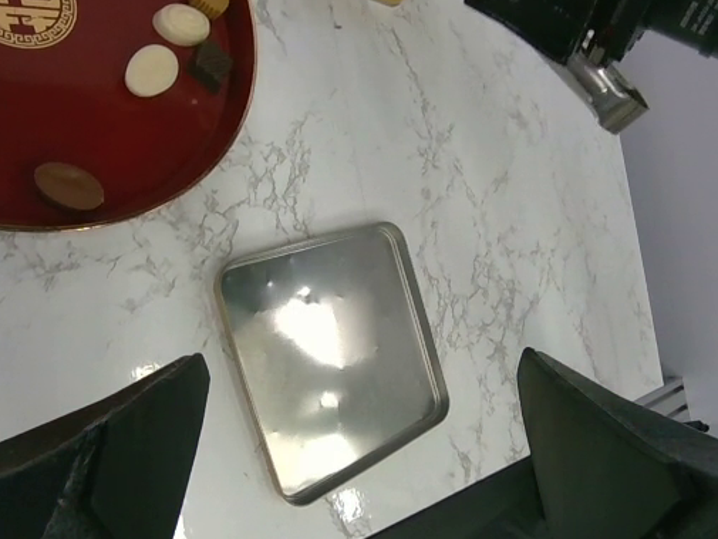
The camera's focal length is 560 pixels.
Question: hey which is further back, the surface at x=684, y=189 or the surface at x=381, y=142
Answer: the surface at x=684, y=189

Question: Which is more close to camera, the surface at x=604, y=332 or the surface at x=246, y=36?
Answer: the surface at x=246, y=36

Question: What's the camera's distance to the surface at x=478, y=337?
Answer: 55.6cm

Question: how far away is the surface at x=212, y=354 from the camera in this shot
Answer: 38.1cm

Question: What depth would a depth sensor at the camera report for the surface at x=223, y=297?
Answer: 39.2cm

